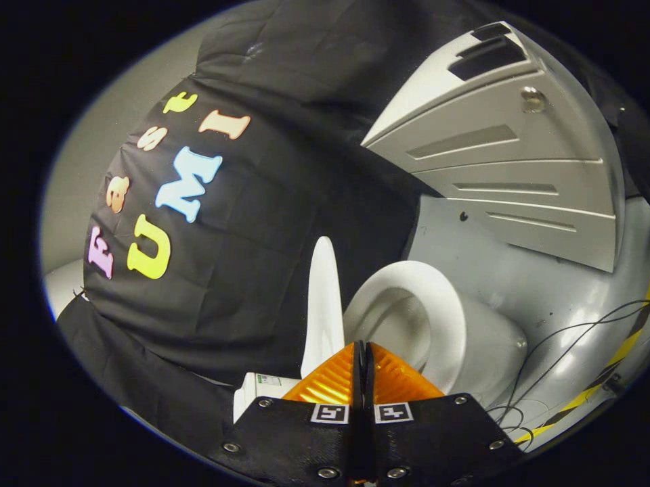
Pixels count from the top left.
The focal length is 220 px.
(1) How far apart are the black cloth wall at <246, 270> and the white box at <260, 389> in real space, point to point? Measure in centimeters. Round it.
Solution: Best guess: 66 cm.
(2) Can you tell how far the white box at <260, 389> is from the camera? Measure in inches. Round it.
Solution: About 18 in.
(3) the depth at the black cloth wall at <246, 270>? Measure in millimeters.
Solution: Somewhere near 1013 mm.
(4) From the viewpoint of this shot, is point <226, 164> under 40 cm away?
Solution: no
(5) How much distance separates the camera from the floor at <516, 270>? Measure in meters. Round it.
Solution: Maybe 0.52 m.
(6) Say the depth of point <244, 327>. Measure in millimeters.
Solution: Close to 999 mm.
